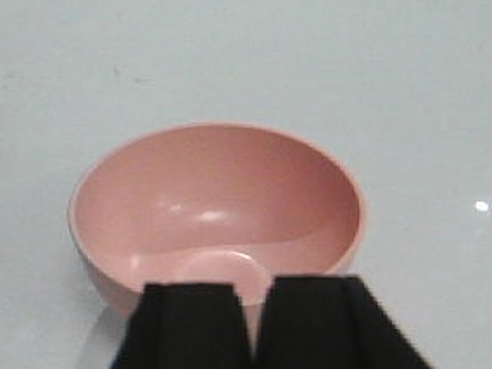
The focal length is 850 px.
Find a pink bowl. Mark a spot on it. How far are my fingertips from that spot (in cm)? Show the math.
Where the fingertips would meet: at (255, 343), depth ≈ 11.7 cm
Pink bowl: at (209, 204), depth ≈ 44.3 cm
Ahead = object depth − fingertip depth = 44.3 − 11.7 = 32.6 cm
Right of the fingertips ≈ -1.6 cm
Down from the fingertips ≈ 1.7 cm
Total distance = √(ahead² + right² + down²) = √(32.6² + (-1.6)² + 1.7²) = 32.7 cm
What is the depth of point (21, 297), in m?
0.415
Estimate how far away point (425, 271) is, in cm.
43.5
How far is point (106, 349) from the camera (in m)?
0.388
